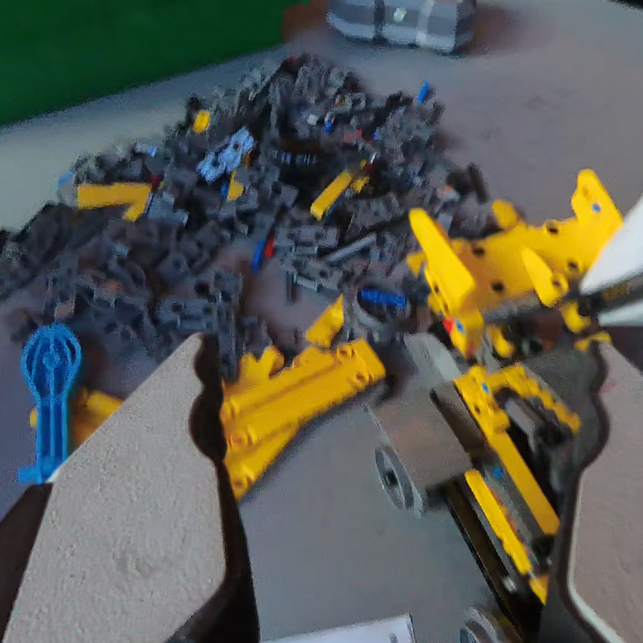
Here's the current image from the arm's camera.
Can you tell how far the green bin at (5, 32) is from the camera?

Somewhere near 14.3 inches.

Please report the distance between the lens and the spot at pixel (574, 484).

Somewhere near 3.5 inches.

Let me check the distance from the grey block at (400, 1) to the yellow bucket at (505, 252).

Approximately 11.2 inches.

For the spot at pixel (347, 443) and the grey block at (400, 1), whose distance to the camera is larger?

The grey block at (400, 1), by depth.

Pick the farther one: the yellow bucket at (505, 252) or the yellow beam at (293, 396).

The yellow beam, I'd say.

